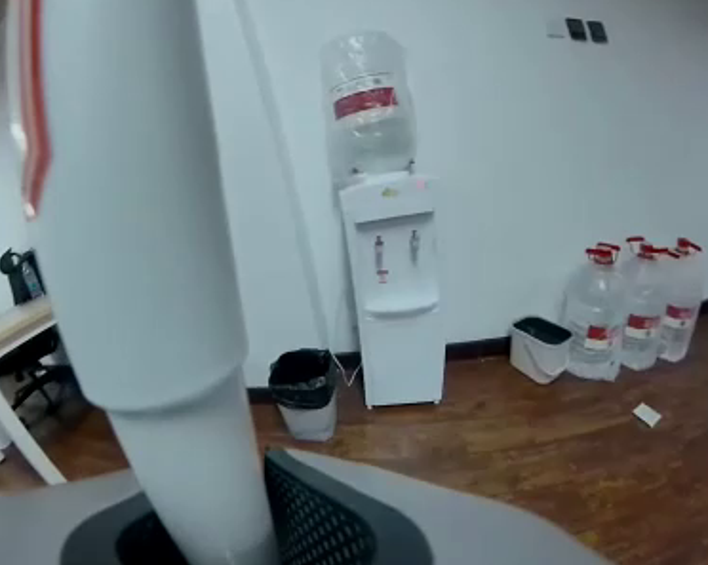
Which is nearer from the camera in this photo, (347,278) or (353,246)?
(353,246)

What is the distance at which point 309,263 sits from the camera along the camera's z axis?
42.84 inches

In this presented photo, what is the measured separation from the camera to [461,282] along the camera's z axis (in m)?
1.276

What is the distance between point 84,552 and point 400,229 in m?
0.929

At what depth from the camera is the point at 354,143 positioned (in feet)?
2.942

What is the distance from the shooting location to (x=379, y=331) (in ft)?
3.347

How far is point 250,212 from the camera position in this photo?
926 millimetres

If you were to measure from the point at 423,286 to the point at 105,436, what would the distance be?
160.9 cm

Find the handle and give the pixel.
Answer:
(134, 172)

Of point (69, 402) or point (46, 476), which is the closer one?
point (46, 476)

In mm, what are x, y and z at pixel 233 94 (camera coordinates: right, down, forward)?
(-349, -627, 795)

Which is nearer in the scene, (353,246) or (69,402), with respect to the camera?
(353,246)

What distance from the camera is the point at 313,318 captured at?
3.481 feet

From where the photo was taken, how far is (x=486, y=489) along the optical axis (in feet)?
2.505

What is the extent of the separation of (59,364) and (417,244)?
2.706 meters

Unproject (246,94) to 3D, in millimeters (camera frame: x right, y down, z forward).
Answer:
(-303, -616, 797)

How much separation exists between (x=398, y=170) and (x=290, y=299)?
580 mm

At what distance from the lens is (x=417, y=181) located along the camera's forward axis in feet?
2.857
